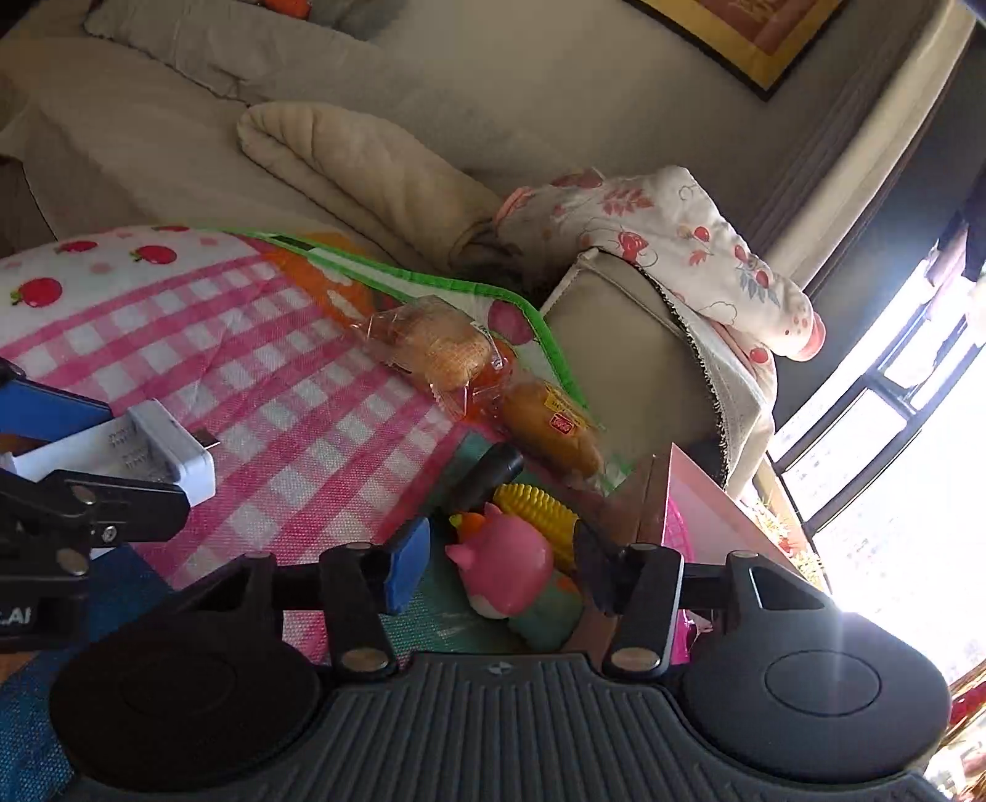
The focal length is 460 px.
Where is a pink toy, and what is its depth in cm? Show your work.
Position in the image: (505, 564)
Edge pixels: (468, 597), (534, 527)
Apparent size = sqrt((534 - 468)**2 + (597 - 527)**2) = 96 px
Real size ~ 4.1 cm
Depth = focal length * real size / apparent size = 460 * 4.1 / 96 = 19.6 cm
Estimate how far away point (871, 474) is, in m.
1.978
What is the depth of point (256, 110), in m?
0.521
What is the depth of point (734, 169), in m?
0.958
